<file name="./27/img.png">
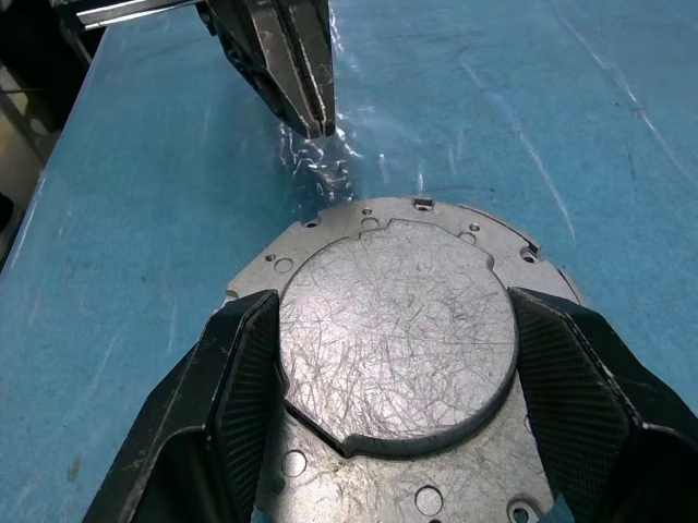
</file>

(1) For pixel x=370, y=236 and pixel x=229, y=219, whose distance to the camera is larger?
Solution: pixel x=229, y=219
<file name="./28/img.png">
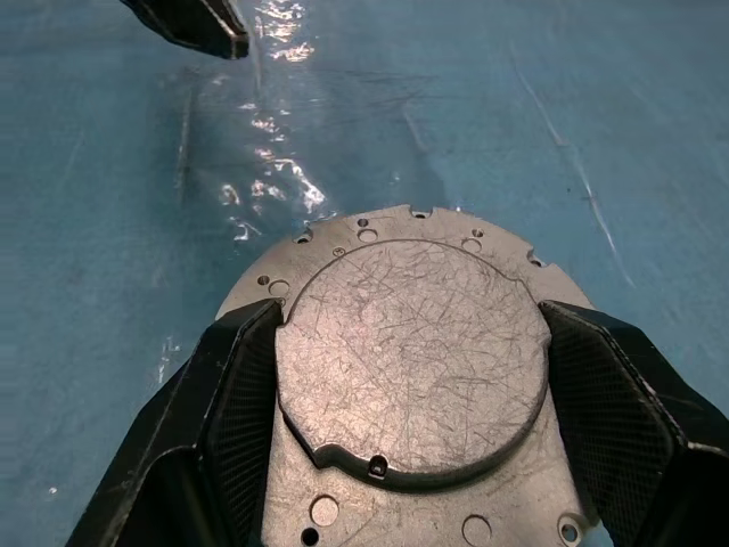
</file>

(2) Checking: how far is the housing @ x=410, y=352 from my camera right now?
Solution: 3.5 inches
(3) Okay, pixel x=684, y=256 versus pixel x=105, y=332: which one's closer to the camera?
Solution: pixel x=105, y=332
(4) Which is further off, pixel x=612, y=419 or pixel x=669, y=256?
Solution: pixel x=669, y=256
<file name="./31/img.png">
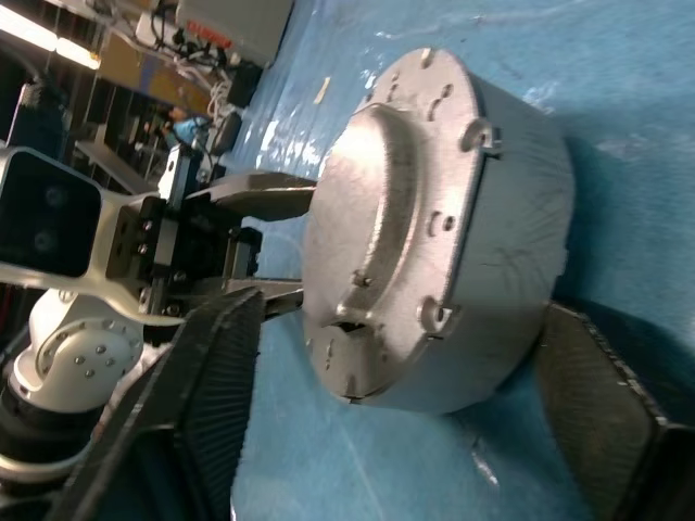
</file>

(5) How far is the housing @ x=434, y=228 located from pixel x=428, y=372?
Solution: 1.2 inches
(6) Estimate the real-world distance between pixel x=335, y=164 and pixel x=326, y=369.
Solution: 2.3 inches
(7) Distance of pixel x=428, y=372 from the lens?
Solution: 3.5 inches
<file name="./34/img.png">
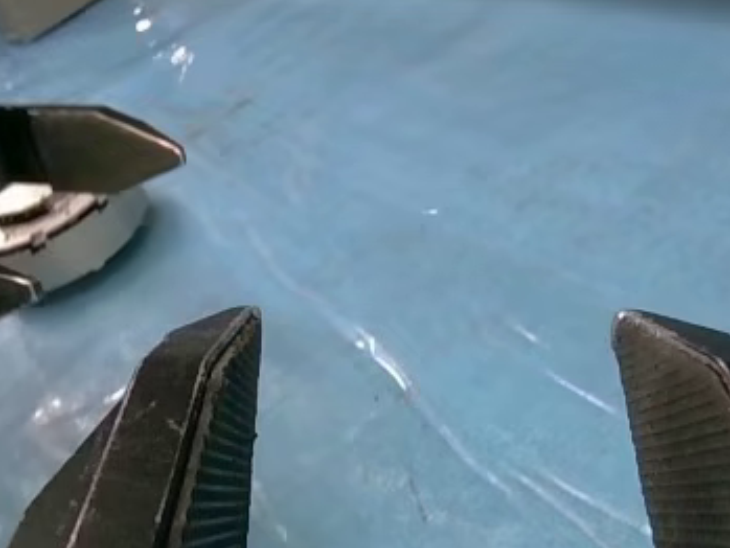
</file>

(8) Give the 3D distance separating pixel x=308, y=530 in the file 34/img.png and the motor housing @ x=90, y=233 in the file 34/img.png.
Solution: 8.0 inches
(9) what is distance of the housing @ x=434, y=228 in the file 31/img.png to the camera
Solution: 3.4 inches
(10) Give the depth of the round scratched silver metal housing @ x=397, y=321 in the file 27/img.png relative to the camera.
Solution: 3.8 inches
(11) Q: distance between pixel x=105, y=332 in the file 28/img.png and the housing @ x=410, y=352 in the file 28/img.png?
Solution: 4.0 inches
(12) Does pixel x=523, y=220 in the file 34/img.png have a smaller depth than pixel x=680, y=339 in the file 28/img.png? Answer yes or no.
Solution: no
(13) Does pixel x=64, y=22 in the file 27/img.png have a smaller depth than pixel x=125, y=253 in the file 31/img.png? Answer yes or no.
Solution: yes
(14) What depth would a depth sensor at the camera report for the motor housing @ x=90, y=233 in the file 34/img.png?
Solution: 15.2 inches
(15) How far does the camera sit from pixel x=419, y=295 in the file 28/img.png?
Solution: 3.9 inches
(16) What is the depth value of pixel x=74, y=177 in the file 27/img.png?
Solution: 8.2 inches
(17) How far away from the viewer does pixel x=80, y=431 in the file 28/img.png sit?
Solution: 4.8 inches
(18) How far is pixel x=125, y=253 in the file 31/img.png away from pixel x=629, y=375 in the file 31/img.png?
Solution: 7.3 inches
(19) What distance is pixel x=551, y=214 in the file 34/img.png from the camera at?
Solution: 12.9 inches
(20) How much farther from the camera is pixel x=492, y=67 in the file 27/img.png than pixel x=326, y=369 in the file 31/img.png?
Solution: 4.7 inches
